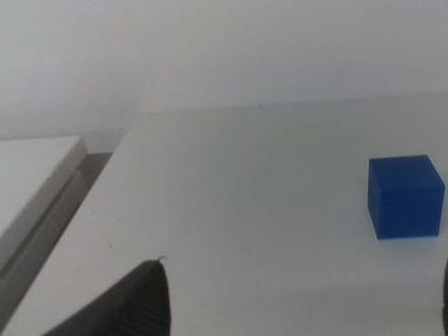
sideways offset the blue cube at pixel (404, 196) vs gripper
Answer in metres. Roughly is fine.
0.08 metres right.
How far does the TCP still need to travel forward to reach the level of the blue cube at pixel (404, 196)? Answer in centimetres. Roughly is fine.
22 centimetres.
